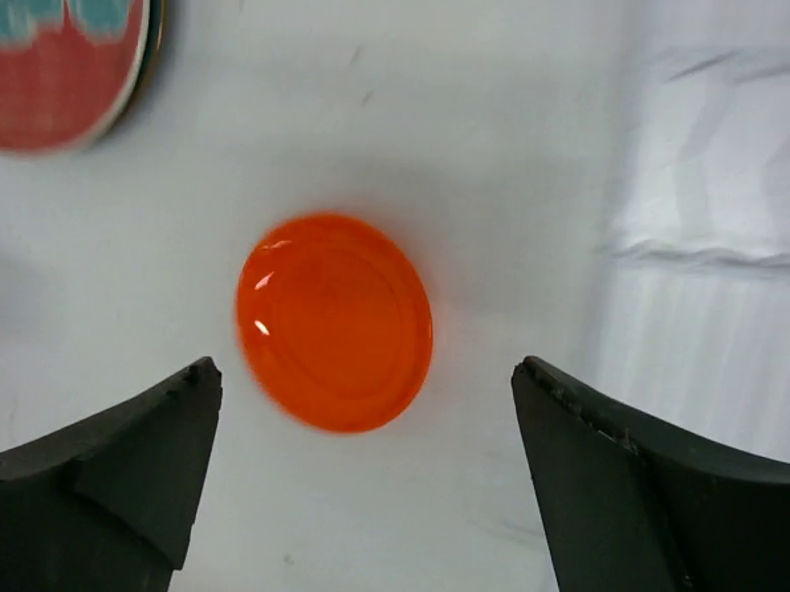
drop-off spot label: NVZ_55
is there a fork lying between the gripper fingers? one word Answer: No
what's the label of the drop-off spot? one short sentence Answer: The drop-off spot is labelled NVZ_55.
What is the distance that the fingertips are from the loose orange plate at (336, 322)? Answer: 8.4 inches.
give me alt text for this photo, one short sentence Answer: An orange dish sits on a pale surface between two dark gripper fingers.
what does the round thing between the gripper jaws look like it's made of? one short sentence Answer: It looks like shiny plastic.
